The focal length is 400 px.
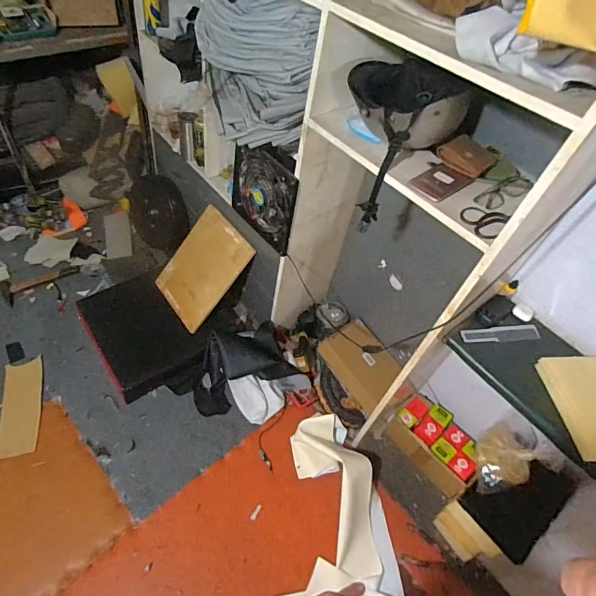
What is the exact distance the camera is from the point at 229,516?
125.1 centimetres

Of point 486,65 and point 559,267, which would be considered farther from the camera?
point 559,267

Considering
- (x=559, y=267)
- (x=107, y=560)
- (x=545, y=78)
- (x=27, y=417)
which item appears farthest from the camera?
(x=27, y=417)

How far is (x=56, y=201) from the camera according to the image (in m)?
1.794

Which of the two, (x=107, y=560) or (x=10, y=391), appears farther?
(x=10, y=391)

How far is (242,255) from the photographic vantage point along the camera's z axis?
141.8 centimetres

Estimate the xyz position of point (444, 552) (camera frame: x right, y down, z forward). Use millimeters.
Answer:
(412, 727, 1266)

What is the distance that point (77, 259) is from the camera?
173.7 centimetres

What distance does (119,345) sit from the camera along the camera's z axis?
1.473 m

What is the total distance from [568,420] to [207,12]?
3.859 ft

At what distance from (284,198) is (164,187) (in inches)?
33.34

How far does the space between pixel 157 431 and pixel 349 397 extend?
0.667 m

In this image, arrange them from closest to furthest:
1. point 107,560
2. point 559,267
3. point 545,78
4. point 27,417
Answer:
1. point 545,78
2. point 559,267
3. point 107,560
4. point 27,417

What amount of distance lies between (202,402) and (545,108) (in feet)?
4.104

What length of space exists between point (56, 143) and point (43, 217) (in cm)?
34.6

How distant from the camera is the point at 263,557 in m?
1.215

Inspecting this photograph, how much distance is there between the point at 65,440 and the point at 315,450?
0.815 metres

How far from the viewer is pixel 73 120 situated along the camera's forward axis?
1706 mm

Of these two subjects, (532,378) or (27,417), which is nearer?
(532,378)

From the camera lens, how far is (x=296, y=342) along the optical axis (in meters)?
1.586

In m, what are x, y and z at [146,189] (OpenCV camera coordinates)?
(-0.697, -0.499, 1.763)

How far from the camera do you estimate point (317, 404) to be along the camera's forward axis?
1.489 metres

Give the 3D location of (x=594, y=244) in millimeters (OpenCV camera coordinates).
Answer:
(607, -114, 892)
